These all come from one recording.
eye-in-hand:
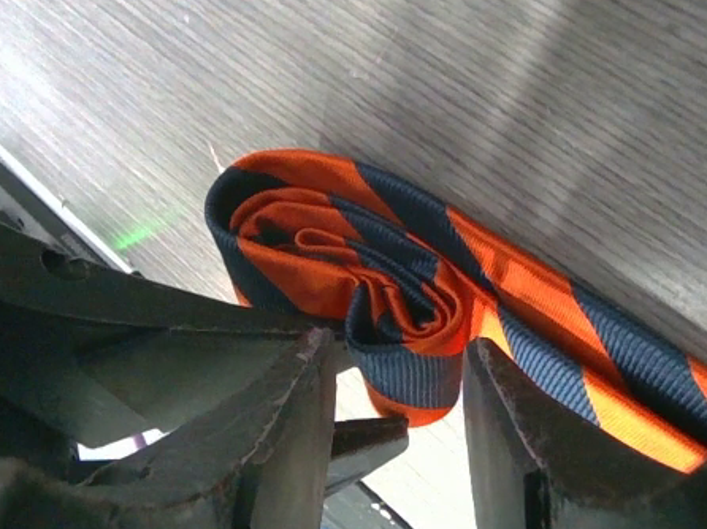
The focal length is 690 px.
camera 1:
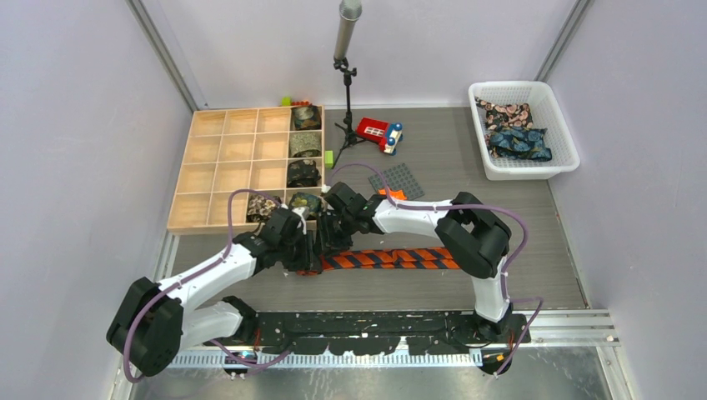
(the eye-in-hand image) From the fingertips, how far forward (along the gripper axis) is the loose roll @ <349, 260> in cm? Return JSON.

{"answer_cm": 2.7}

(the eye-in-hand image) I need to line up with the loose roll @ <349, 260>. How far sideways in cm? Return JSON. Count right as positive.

{"right_cm": -1.2}

